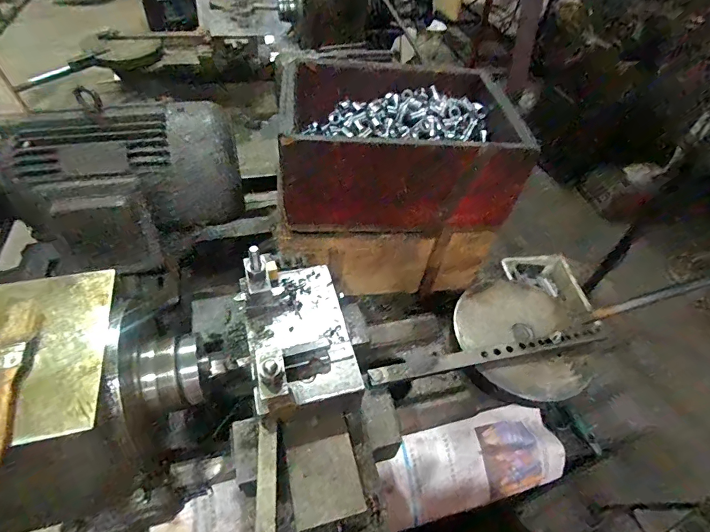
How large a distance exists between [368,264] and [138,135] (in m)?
0.384

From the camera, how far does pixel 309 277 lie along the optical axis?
525mm

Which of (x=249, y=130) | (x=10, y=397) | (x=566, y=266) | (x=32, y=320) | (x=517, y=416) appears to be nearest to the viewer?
(x=10, y=397)

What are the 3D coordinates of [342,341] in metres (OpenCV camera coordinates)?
(-0.014, 0.086, 0.468)

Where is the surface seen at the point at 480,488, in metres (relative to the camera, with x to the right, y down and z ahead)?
(0.167, 0.294, 0.539)

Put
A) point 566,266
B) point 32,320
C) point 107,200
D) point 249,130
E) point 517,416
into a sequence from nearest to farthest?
point 32,320, point 107,200, point 517,416, point 566,266, point 249,130

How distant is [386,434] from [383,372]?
0.069m

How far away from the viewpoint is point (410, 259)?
69.2cm

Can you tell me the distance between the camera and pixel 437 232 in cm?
65.3

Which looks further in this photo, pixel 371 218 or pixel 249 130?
pixel 249 130

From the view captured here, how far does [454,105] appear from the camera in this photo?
0.674m

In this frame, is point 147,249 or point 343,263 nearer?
point 147,249

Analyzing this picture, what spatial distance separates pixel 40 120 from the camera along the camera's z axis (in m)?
0.563

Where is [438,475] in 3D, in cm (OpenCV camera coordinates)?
(11.1, 27.7, 54.2)

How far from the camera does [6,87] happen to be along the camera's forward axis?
2.248ft

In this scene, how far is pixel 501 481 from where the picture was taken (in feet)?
1.794

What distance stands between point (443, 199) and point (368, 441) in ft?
1.148

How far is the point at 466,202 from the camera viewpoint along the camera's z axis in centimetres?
61.0

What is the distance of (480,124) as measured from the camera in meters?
0.667

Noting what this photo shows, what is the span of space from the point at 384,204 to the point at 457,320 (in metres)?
0.198

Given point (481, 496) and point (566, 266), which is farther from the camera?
point (566, 266)

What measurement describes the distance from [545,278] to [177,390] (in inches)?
26.72

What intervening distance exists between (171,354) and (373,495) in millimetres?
244
